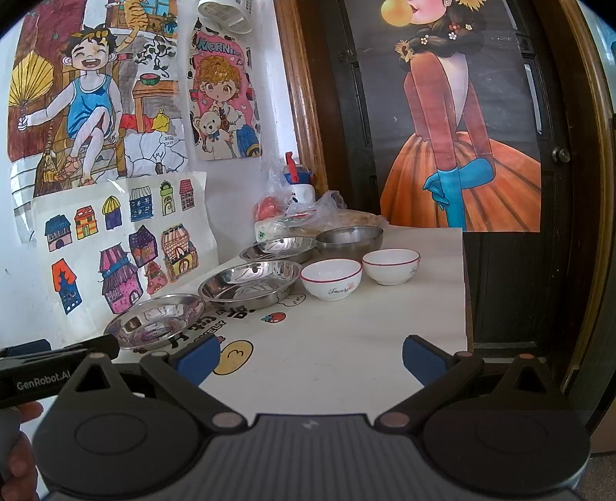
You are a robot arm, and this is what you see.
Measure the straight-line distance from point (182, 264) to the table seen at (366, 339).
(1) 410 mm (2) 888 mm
(1)

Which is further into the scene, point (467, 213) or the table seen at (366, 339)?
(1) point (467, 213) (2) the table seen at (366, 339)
(1)

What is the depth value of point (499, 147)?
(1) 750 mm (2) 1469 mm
(1)

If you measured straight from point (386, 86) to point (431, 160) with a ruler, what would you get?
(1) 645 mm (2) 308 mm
(2)

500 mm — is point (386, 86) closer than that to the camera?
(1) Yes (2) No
(2)

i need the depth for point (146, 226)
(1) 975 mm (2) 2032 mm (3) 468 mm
(3)

